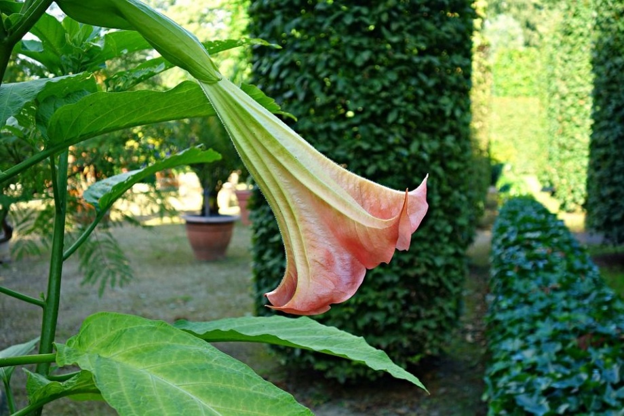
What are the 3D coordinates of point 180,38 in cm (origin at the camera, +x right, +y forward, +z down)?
(-13, 61, -17)

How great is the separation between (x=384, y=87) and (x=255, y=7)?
0.95 metres

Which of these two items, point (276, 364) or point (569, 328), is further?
point (276, 364)

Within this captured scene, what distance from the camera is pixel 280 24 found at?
11.5 feet

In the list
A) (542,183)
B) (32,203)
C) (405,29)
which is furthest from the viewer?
(542,183)

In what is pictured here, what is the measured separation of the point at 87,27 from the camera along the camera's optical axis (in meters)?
0.92

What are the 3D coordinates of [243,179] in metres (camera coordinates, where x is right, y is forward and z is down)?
(-0.97, 8.59, -0.40)

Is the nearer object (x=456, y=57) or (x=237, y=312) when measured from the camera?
(x=456, y=57)

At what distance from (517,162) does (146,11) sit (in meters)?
15.9

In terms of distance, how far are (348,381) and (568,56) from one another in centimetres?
844

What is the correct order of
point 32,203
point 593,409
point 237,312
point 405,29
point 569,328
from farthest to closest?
point 32,203
point 237,312
point 405,29
point 569,328
point 593,409

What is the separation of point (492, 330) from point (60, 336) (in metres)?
3.38

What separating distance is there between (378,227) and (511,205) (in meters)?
6.70

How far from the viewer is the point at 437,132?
3.63 m

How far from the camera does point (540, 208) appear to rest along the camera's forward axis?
6203mm

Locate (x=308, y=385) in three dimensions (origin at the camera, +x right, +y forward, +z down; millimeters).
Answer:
(-20, 3979, 1169)

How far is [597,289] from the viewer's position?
3.16 metres

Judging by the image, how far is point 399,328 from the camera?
371 centimetres

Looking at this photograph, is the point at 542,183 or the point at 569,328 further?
the point at 542,183

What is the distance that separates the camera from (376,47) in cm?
346

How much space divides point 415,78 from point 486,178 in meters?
6.56

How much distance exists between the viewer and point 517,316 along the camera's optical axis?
2904mm

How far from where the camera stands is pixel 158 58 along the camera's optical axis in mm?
897
